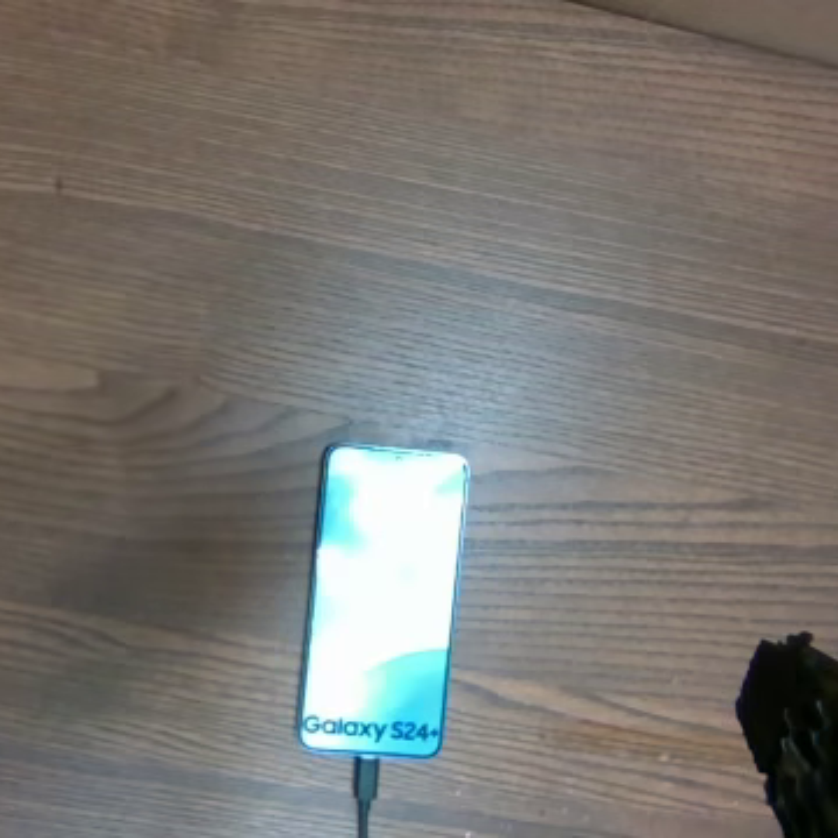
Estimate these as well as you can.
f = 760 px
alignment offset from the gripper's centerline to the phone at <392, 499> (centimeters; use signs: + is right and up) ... 2.0, -13.7
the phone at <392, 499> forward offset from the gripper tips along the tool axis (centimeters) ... 26.4
